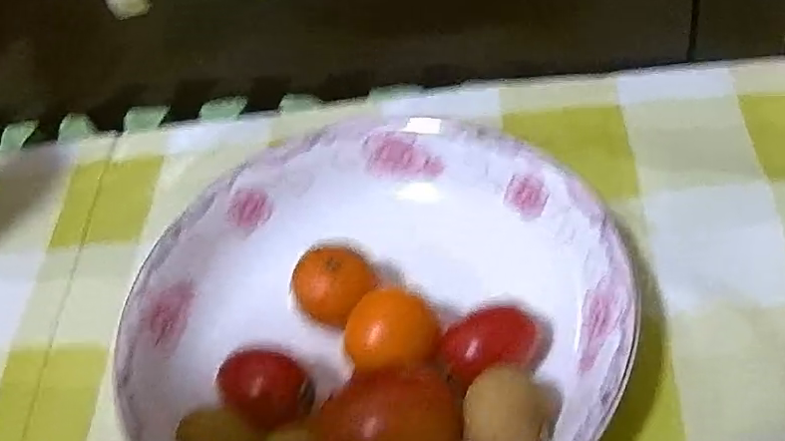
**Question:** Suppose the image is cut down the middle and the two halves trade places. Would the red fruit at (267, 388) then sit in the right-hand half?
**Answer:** yes

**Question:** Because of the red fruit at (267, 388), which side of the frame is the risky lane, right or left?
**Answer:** left

